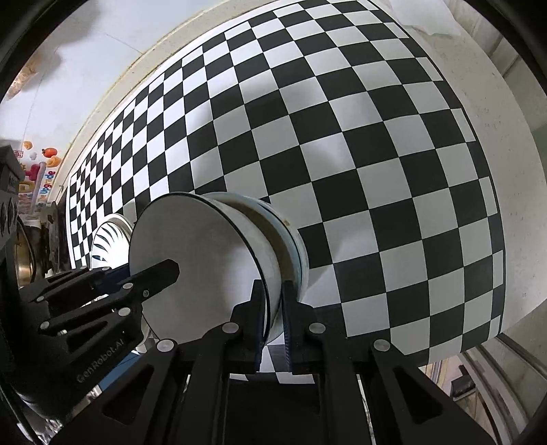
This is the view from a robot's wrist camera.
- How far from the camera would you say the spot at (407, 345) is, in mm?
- About 159mm from the camera.
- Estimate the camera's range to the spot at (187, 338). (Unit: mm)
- Its depth is about 134mm.
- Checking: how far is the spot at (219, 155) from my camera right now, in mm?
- 223mm from the camera.
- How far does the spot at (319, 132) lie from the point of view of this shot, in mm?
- About 184mm.
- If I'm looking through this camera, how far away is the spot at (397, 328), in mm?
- Roughly 163mm.
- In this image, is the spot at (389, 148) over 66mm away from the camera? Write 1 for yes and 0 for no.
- 1
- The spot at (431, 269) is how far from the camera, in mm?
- Its depth is about 152mm.
